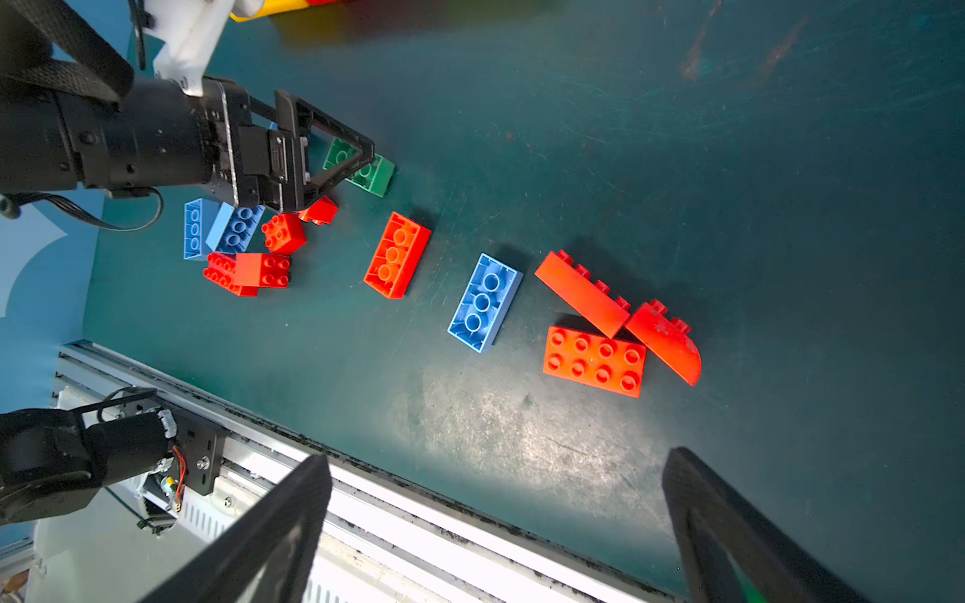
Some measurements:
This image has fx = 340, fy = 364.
Query: Does the blue brick @ (494, 283) measure over 23 millimetres across?
A: No B: Yes
Result: B
Query: What is the camera-frame offset (left/right, up/down, forward/back) of the red lego @ (608, 312) relative to the blue brick @ (494, 283)?
A: right 70 millimetres / down 17 millimetres / back 52 millimetres B: left 70 millimetres / down 17 millimetres / back 52 millimetres
Result: A
